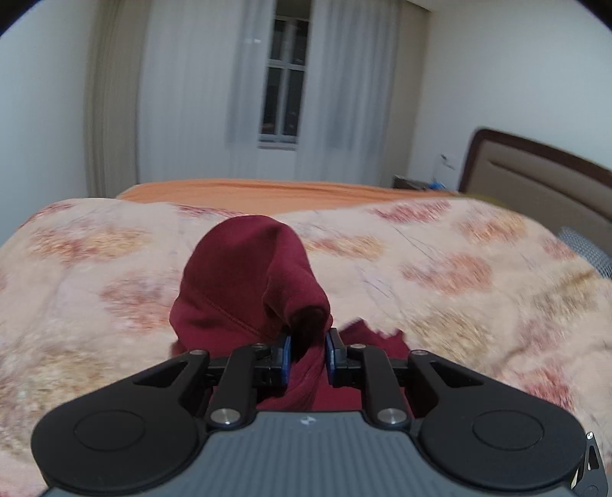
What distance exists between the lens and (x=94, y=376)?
0.832 ft

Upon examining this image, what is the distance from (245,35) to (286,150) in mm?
1186

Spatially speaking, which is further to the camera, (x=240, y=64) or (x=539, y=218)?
(x=240, y=64)

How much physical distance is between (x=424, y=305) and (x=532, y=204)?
4.497ft

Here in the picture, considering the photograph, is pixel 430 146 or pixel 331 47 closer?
pixel 331 47

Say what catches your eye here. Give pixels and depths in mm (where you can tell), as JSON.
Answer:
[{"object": "brown headboard", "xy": [536, 180], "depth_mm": 1177}, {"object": "dark red garment", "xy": [245, 283]}, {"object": "window", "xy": [283, 80]}, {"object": "floral bedspread", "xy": [478, 275], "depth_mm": 569}]

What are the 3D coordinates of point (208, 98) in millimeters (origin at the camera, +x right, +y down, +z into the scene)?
(-862, -1443, 2033)

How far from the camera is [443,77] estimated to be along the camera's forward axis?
201.5cm

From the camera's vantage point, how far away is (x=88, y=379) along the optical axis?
24.7 cm

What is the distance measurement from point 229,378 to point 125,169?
8.879 ft

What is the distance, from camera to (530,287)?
552 mm

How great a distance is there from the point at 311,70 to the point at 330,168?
3.233 feet

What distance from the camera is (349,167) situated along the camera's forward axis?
268.4 centimetres

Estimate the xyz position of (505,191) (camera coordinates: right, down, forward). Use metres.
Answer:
(1.226, -0.462, 1.409)

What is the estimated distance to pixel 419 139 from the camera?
252.7cm

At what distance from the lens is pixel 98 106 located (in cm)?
166.8

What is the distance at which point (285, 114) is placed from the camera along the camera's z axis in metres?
2.975

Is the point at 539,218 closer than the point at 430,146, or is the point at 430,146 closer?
the point at 539,218
